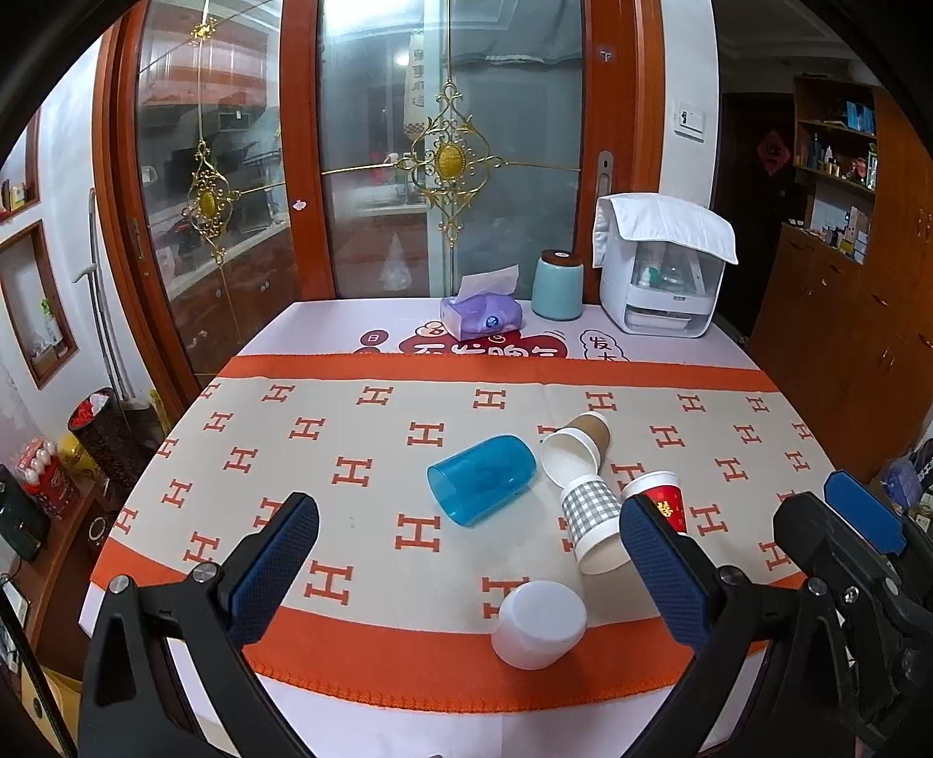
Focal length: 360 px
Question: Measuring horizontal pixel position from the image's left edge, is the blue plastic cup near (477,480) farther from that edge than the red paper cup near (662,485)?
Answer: no

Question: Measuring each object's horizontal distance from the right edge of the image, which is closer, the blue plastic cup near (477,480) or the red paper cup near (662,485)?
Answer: the red paper cup

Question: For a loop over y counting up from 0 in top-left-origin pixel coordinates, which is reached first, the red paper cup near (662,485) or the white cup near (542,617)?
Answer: the red paper cup

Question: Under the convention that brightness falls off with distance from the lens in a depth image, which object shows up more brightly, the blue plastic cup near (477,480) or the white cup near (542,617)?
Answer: the white cup

